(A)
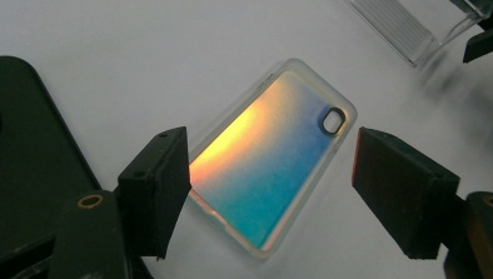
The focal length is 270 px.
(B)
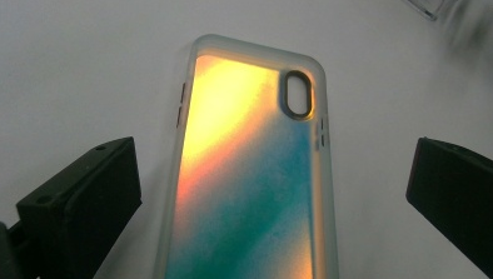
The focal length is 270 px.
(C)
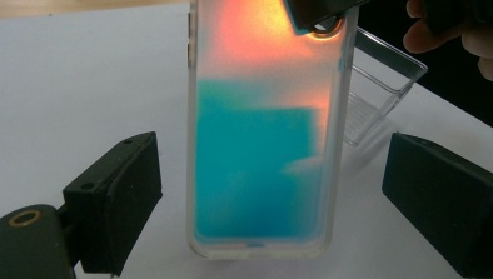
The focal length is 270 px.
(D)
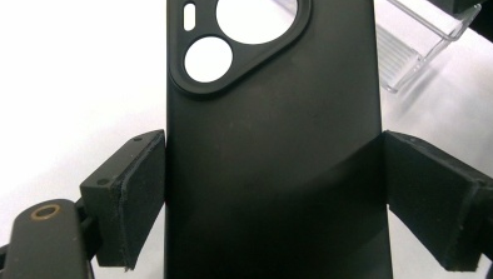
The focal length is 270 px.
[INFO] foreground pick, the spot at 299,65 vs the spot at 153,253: The spot at 299,65
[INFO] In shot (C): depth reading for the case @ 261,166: 0.13 metres
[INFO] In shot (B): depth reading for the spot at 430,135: 0.17 metres
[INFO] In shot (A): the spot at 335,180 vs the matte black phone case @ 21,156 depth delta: 0.08 metres
